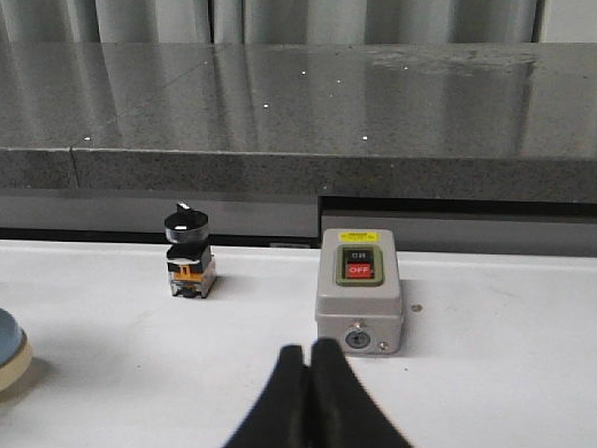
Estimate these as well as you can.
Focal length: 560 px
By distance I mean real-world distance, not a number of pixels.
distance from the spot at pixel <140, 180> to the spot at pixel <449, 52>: 624mm
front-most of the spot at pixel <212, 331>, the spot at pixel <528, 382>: the spot at pixel <528, 382>
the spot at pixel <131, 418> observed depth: 349mm
